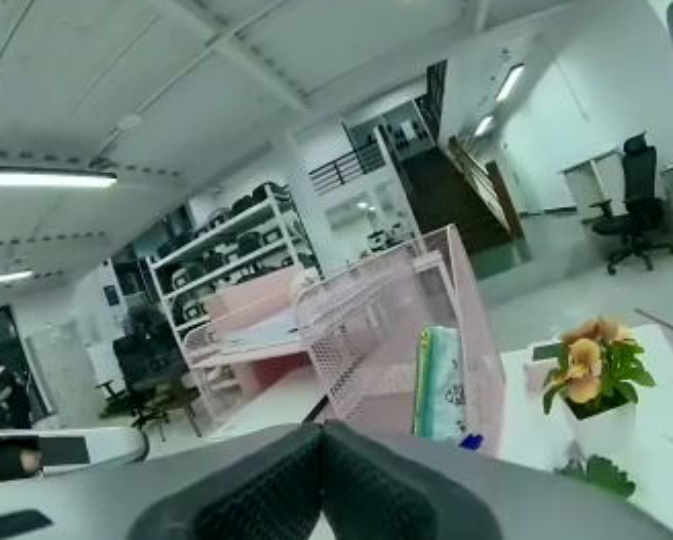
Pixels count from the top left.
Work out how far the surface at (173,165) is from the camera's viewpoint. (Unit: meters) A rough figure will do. ~3.44 meters
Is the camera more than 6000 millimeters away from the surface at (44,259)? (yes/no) no
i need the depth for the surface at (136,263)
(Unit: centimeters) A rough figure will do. ~498 centimeters
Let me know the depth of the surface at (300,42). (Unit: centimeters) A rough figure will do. ~230 centimeters
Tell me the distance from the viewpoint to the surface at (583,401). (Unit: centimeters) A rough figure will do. ~24 centimeters
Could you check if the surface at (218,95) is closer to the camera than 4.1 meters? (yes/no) yes
